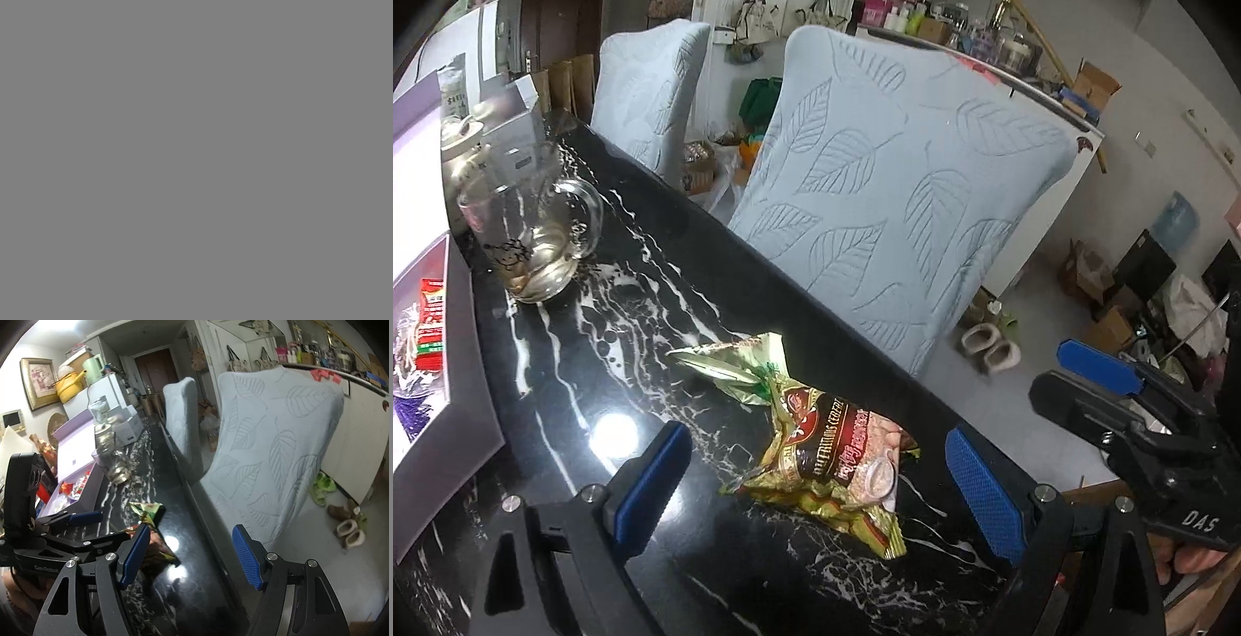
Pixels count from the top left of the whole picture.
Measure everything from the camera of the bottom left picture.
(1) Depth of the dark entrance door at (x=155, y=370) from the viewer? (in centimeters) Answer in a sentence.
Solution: Along the camera's viewing axis, the dark entrance door at (x=155, y=370) is 287.9 centimetres out.
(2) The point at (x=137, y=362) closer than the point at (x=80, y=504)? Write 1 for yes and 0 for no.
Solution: 0
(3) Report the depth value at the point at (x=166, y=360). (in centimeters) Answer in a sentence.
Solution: Along the camera's viewing axis, the point at (x=166, y=360) is 274.2 centimetres out.
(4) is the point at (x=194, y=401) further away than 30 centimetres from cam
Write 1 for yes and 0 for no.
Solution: 1
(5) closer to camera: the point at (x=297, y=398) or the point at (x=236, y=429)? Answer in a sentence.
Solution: Of the point at (x=297, y=398) and the point at (x=236, y=429), the one in front from the camera's view is the point at (x=297, y=398).
